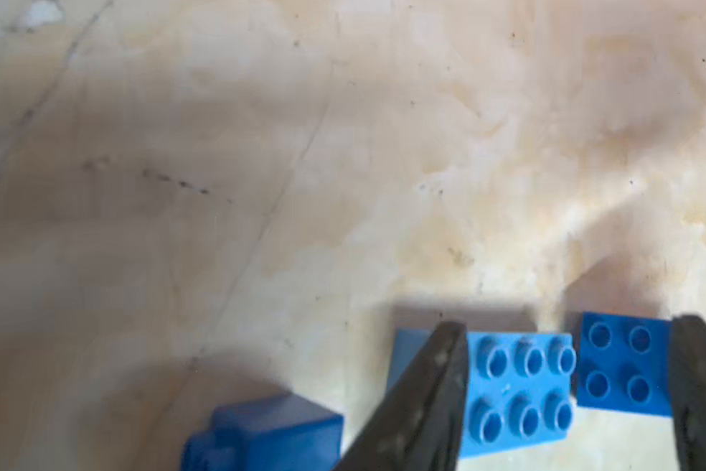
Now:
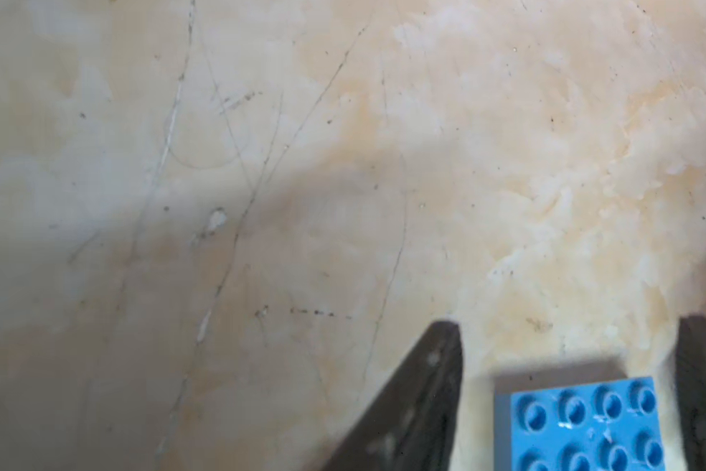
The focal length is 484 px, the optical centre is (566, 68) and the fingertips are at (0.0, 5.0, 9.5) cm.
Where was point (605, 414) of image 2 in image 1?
[525, 369]
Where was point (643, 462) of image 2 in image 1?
[552, 425]
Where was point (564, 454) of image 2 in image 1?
[476, 408]
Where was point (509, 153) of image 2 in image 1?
[462, 55]
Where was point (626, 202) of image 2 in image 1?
[568, 147]
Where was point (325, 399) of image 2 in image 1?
[175, 302]
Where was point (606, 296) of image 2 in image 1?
[532, 240]
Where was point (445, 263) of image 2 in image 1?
[366, 161]
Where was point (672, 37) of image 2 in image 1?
out of view
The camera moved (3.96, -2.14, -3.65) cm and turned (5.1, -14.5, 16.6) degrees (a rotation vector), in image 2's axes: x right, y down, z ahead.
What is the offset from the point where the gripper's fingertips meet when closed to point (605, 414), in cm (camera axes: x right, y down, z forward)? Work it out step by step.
Same point in image 1: (525, 369)
Lens distortion: small
Corrected for the turn = (525, 369) rotated by (-5.1, 14.5, -16.6) degrees = (752, 425)
Shift in x = 752 - 605 = 147 px
Pixels from centre = 752 - 566 = 186 px
Depth = (focal length * move right - pixels from centre * move ahead) / shift = (484 * 3.96 - 186 * (-3.65)) / 147 = (1916.64 - (-678.9)) / 147 = 2595.54 / 147 = 17.7 cm
Right of the camera ~ 1.4 cm
Down from the camera ~ 11.9 cm
Offset = (right, down, depth) - fingertips = (1.4, 11.9, 17.7) - (0.0, 5.0, 9.5) = (1.4, 6.9, 8.2) cm
Between the fingers? no
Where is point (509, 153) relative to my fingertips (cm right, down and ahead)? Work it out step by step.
Same point in image 1: (462, 55)
Lens distortion: small
Corrected for the turn = (462, 55) rotated by (-5.1, 14.5, -16.6) degrees = (591, 110)
Shift in x = 591 - 509 = 82 px
Pixels from centre = 591 - 566 = 25 px
Depth = (focal length * move right - pixels from centre * move ahead) / shift = (484 * 3.96 - 25 * (-3.65)) / 82 = (1916.64 - (-91.25)) / 82 = 2007.89 / 82 = 24.5 cm
Right of the camera ~ -2.9 cm
Down from the camera ~ 4.0 cm
Offset = (right, down, depth) - fingertips = (-2.9, 4.0, 24.5) - (0.0, 5.0, 9.5) = (-2.9, -1.0, 15.0) cm
Between the fingers? no
